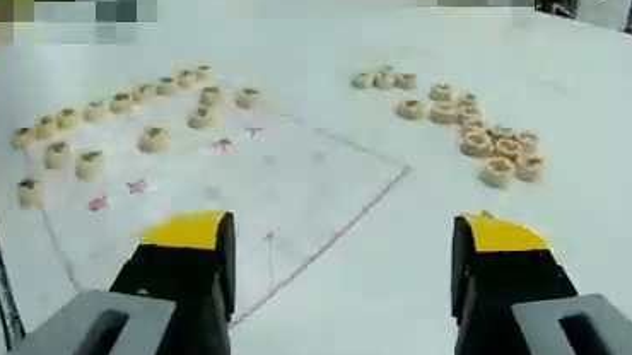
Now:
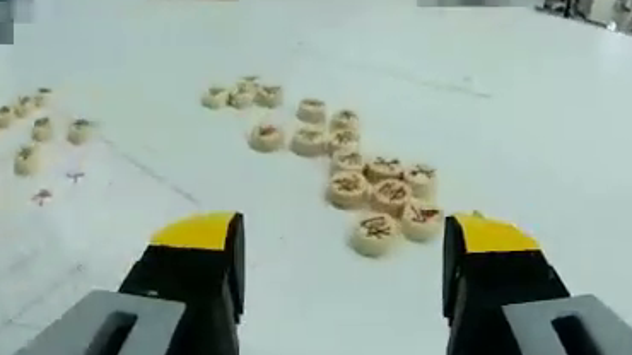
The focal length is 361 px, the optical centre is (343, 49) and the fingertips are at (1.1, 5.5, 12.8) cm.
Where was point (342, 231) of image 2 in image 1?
[473, 170]
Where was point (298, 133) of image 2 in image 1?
[434, 107]
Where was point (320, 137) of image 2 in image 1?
[451, 110]
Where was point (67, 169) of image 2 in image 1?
[244, 125]
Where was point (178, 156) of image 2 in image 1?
[341, 118]
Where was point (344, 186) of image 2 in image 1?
[474, 140]
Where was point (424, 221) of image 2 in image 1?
[531, 165]
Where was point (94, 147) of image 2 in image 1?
[265, 110]
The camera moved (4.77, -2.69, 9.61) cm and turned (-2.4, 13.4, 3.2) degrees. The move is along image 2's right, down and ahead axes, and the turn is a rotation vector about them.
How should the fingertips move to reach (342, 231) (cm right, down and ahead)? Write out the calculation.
Match in image 1: (473, 170)
Lens distortion: large, but it has little effect on this depth
Without the rotation = (473, 170) rotated by (2.4, -13.4, -3.2) degrees = (388, 143)
Shift in y = 143 - 231 = -88 px
Pixels from centre = 143 - 49 = 94 px
Depth = (focal length * move down - pixels from centre * move ahead) / shift = (361 * (-2.69) - 94 * 9.61) / (-88) = (-971.09 - 903.34) / (-88) = -1874.43 / (-88) = 21.3 cm
Right of the camera: about 0.0 cm
Down from the camera: about 11.9 cm
From the fingertips = (right, down, depth) - fingertips = (0.0, 11.9, 21.3) - (1.1, 5.5, 12.8) = (-1.1, 6.4, 8.5) cm
Between the fingers? no
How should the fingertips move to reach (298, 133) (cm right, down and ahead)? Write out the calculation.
Match in image 1: (434, 107)
Lens distortion: too large to triangulate
Depth by eye: about 28.5 cm
Right of the camera: about -3.6 cm
Down from the camera: about 6.9 cm
From the fingertips = (right, down, depth) - fingertips = (-3.6, 6.9, 28.5) - (1.1, 5.5, 12.8) = (-4.7, 1.4, 15.7) cm
Between the fingers? no
